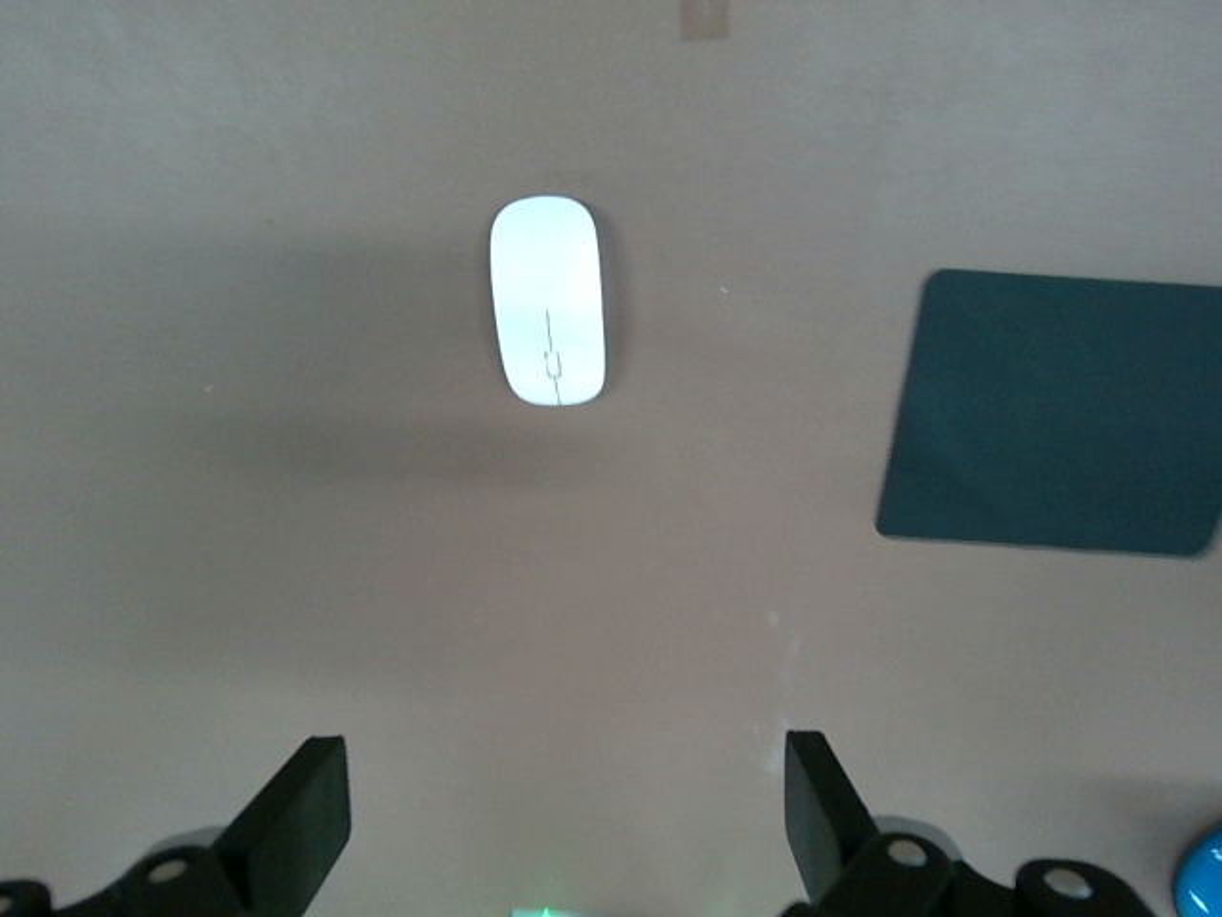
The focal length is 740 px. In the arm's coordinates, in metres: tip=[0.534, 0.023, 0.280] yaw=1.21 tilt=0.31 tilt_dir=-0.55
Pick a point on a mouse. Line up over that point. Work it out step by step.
Mouse: at (545, 237)
Going straight down, the gripper lands at: (625, 386)
Gap right in the picture ≈ -0.041 m
Gap up in the picture ≈ 0.083 m
Picture right, in the arm's axes = (cos(yaw), sin(yaw)) = (cos(1.21), sin(1.21)) = (0.353, 0.936)
Picture up, in the arm's axes = (-sin(yaw), cos(yaw)) = (-0.936, 0.353)
Move = gap right × picture right + gap up × picture up = -0.041 × (0.353, 0.936) + 0.083 × (-0.936, 0.353) = (-0.092, -0.009) m
Target = tip + move = (0.534, 0.023) + (-0.092, -0.009) = (0.442, 0.014) m
Distance to move = √((-0.092)² + (-0.009)²) = 0.092 m
Lined up before the move (within 0.02 m)? 0.092 ≥ 0.02, so no
